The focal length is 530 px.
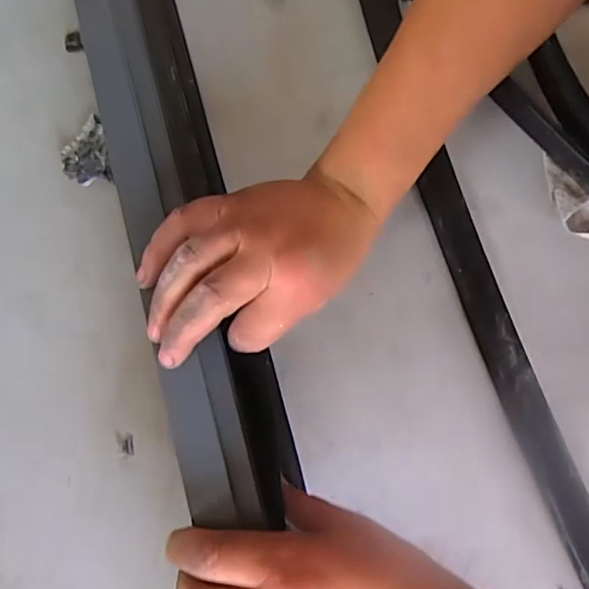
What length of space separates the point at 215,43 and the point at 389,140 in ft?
0.673

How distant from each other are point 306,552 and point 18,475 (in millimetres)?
225

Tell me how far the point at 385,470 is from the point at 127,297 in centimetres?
22.3

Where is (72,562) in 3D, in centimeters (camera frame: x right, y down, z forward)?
(-15.1, 18.2, 36.2)

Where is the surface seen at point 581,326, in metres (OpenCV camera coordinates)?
(0.205, 0.023, 0.382)

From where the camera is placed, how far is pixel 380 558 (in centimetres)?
26.4

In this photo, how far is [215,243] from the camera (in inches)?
10.76

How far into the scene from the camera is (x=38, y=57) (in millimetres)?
438

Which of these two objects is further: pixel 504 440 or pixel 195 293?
pixel 504 440

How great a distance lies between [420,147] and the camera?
12.16 inches

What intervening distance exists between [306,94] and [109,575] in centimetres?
37.9

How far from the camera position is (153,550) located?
35.8 cm

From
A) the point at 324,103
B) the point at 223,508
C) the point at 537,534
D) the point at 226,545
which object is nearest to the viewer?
the point at 226,545

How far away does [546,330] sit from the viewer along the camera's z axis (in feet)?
1.261

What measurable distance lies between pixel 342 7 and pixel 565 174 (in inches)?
8.69

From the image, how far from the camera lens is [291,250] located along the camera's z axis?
0.280 m

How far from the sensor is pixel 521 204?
401 millimetres

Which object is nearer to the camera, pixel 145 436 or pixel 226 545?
pixel 226 545

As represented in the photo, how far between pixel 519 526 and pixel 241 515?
7.85 inches

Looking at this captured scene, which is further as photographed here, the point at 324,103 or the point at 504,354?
the point at 324,103

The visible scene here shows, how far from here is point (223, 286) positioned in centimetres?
26.5

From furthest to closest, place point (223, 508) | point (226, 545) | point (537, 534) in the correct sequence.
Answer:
1. point (537, 534)
2. point (223, 508)
3. point (226, 545)

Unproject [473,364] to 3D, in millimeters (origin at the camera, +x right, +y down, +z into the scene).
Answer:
(125, 49, 373)
